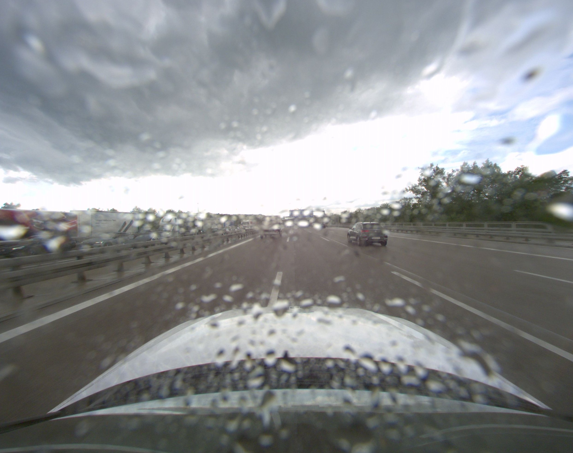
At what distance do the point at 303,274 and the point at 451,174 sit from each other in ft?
161

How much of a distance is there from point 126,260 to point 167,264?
55.7 inches

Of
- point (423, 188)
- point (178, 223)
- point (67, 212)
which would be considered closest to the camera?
point (67, 212)

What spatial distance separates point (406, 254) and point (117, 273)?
36.2ft

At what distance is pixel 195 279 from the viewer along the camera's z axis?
6.17 m

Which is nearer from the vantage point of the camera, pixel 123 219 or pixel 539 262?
pixel 539 262

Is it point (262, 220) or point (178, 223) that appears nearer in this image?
point (262, 220)

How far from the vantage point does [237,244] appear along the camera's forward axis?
1683 centimetres

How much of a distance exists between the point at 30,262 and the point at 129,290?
1.92 m

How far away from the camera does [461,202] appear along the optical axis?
1574 inches

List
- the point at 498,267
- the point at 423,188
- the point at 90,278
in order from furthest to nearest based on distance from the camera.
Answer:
the point at 423,188 > the point at 498,267 > the point at 90,278

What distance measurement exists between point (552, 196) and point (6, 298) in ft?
203

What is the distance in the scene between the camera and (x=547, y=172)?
1628 inches

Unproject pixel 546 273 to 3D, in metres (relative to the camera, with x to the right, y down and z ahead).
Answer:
(7.26, 1.31, 6.09)

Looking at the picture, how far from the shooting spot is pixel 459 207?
4003cm

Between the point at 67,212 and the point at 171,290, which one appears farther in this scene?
the point at 67,212

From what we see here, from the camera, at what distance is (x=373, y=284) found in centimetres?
544

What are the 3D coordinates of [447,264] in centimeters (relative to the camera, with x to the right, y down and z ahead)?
(564, 130, 772)

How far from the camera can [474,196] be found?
40.0 m

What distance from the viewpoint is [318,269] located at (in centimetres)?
733

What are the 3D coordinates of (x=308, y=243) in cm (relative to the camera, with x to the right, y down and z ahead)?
(161, 122, 1642)

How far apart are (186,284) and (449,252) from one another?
11499 millimetres

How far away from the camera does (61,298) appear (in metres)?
4.66
